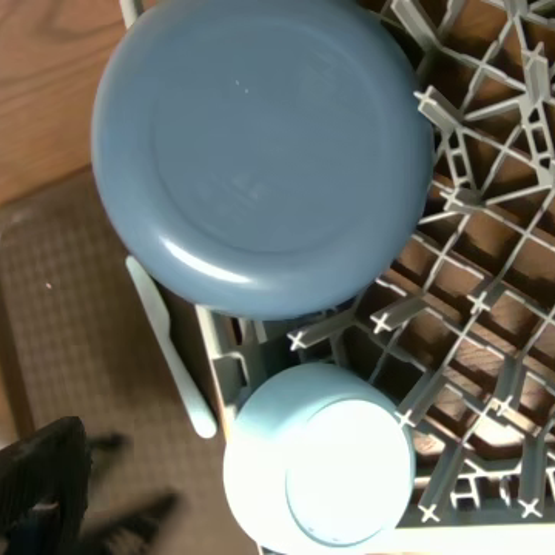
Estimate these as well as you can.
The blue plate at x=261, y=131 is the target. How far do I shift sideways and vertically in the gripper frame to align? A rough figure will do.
left by 47 millimetres, then up by 32 millimetres
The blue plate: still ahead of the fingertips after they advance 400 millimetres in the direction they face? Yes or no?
no
